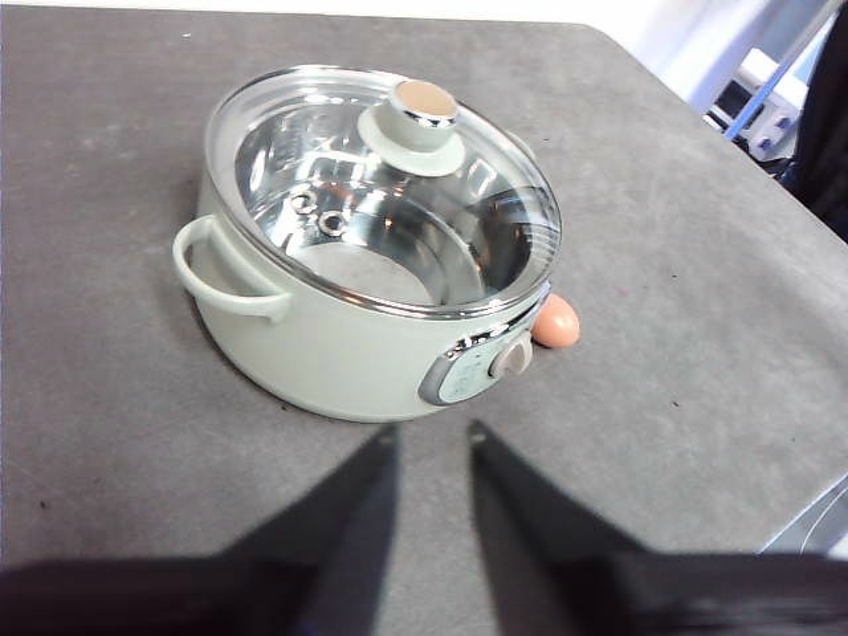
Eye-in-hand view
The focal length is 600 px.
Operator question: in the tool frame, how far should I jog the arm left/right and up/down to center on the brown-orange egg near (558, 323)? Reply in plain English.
Move the gripper 10.8 centimeters to the right and 11.5 centimeters down.
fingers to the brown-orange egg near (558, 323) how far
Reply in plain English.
Looks like 40.4 centimeters.
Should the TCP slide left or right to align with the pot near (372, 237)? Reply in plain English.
My answer: left.
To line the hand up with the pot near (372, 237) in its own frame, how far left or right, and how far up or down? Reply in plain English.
The sideways and vertical offset from the gripper's axis to the pot near (372, 237) is 5.3 centimeters to the left and 4.6 centimeters down.
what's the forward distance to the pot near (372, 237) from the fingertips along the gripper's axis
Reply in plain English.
The pot near (372, 237) is 40.2 centimeters ahead.
